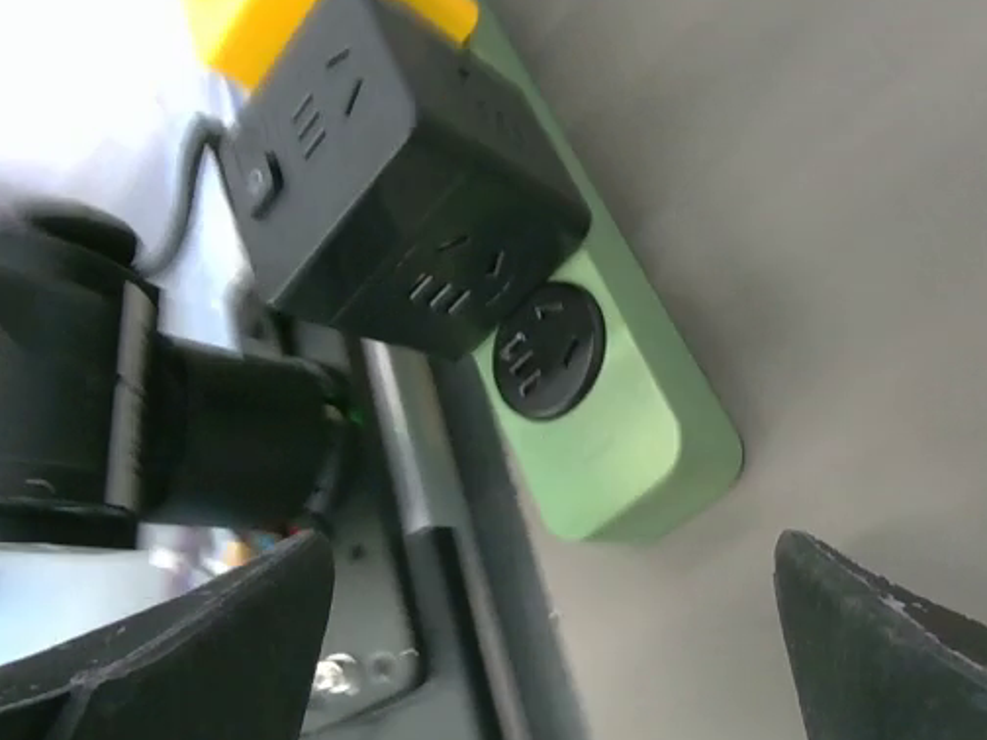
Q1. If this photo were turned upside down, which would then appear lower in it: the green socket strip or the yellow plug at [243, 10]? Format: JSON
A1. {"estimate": "the yellow plug"}

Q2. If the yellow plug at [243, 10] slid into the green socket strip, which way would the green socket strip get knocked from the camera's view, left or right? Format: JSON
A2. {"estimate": "right"}

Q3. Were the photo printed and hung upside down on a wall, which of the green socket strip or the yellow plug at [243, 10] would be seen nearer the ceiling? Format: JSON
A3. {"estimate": "the green socket strip"}

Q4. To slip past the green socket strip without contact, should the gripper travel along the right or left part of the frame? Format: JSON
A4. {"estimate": "left"}

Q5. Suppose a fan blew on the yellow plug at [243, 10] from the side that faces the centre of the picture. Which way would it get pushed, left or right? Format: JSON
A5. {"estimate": "left"}

